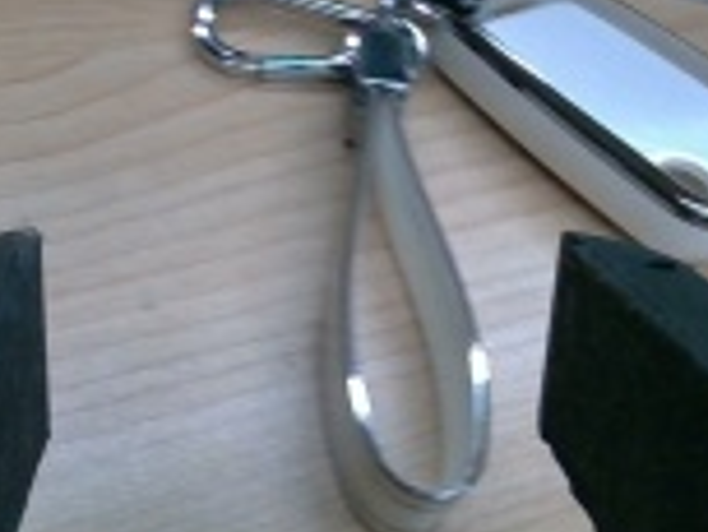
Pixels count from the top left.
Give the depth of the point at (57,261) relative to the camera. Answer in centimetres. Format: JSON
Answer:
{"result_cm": 22.4}
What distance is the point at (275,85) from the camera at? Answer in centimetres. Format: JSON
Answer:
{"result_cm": 27.1}
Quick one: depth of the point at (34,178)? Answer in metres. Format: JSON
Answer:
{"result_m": 0.237}
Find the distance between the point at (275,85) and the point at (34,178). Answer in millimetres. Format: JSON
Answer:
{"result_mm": 71}
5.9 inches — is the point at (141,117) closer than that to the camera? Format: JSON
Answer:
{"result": false}
